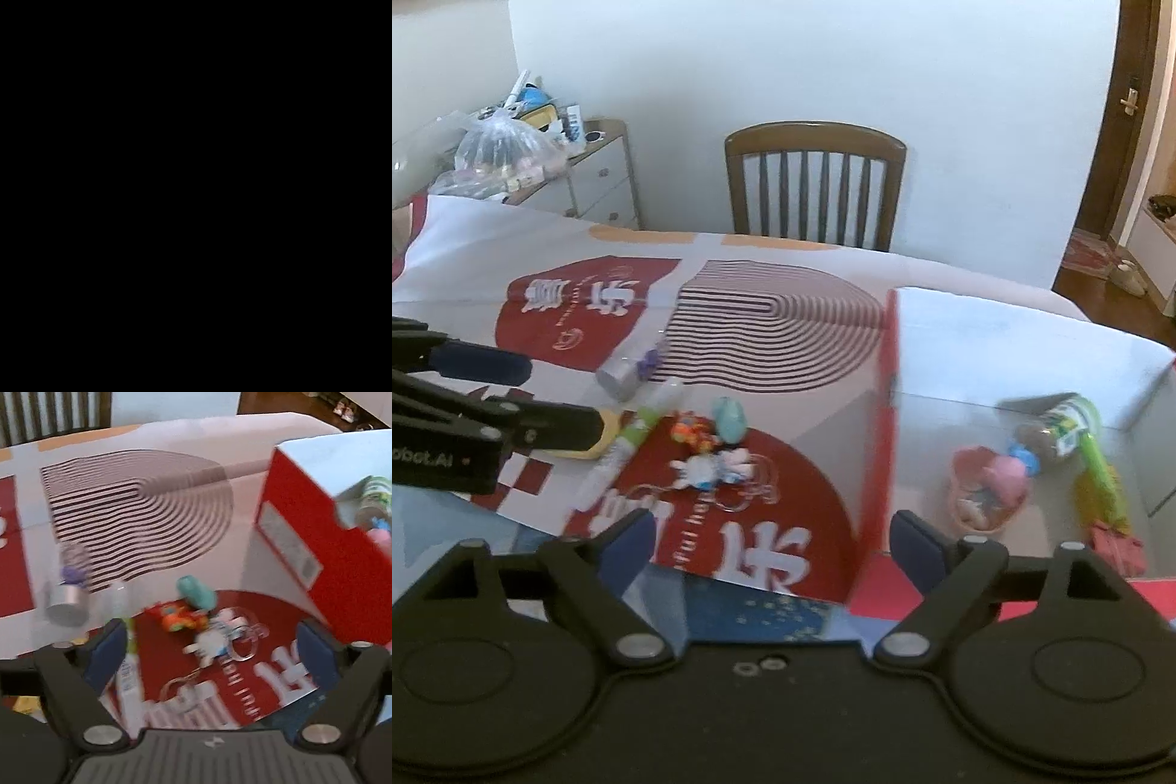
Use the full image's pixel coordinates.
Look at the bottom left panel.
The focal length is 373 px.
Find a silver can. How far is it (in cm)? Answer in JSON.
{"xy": [65, 597], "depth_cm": 28.7}
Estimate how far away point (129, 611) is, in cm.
31.9
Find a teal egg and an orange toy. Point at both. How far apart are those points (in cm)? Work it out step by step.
Teal egg: at (196, 593), depth ~ 32.0 cm
Orange toy: at (179, 618), depth ~ 30.8 cm
Offset in the image plane ~ 2.4 cm
Depth offset = 32.0 - 30.8 = 1.2 cm
Straight-line distance = sqrt(offset in the image plane**2 + depth offset**2) = sqrt(2.4**2 + 1.2**2) = 2.7 cm
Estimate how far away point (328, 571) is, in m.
0.333
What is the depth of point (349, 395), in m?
2.326
